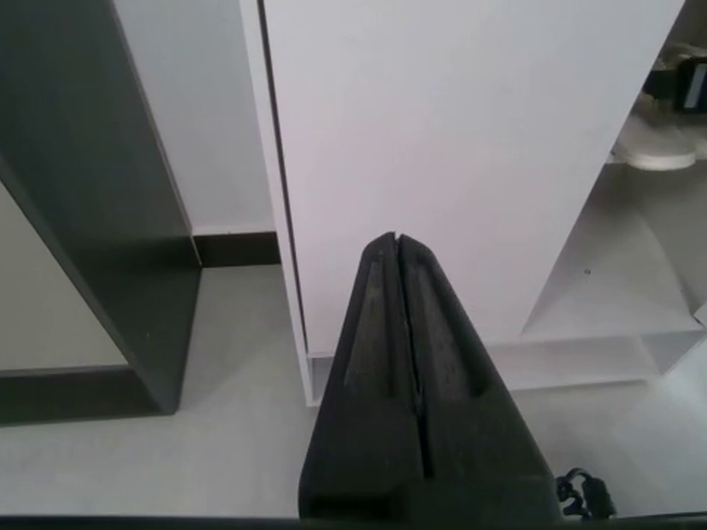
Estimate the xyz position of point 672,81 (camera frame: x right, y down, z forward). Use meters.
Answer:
(0.294, -0.169, 0.436)

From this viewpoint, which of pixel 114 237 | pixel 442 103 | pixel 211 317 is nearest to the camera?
pixel 442 103

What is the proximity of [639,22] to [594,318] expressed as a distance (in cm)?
34.9

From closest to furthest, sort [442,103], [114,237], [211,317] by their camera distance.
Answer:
[442,103] → [114,237] → [211,317]

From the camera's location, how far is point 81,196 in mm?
411

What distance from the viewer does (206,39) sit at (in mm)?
529

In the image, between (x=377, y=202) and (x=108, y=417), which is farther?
(x=108, y=417)

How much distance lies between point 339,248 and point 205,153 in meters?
0.328

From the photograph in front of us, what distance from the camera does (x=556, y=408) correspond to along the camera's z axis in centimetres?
61.8

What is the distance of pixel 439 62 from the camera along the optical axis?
0.285 m

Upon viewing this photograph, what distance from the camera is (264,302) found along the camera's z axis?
0.718m

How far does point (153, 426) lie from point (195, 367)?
3.55 inches

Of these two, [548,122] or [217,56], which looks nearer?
[548,122]

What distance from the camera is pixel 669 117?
0.438 metres

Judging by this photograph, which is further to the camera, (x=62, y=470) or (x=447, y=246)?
(x=62, y=470)

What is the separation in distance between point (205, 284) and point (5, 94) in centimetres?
44.7

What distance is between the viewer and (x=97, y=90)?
0.448 meters

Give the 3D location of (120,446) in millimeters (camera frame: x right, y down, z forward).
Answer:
(-287, 224, 584)

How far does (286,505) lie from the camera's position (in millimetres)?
541

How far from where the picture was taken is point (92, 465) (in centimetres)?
57.0

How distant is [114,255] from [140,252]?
2.59 inches

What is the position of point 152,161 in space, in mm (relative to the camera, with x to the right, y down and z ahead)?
(-244, -126, 585)

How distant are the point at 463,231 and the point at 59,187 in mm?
325
